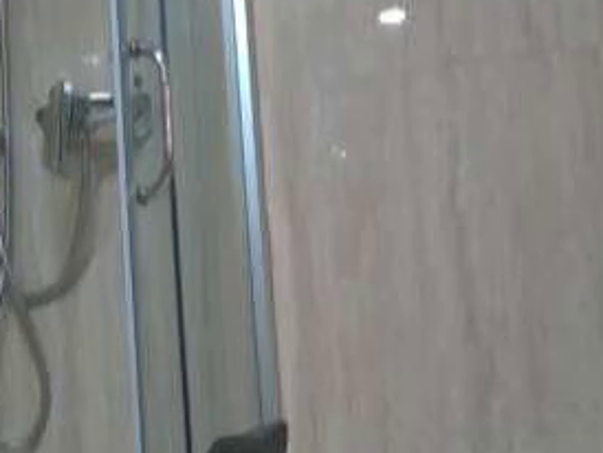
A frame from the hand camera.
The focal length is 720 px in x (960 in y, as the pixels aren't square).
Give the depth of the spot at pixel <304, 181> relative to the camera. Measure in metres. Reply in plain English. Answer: It's 1.34 m away.
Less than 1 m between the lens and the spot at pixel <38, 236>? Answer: No.
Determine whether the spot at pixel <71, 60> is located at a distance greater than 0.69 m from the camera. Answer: Yes.
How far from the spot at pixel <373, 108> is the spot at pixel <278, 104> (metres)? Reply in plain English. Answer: Just about 0.18 m.
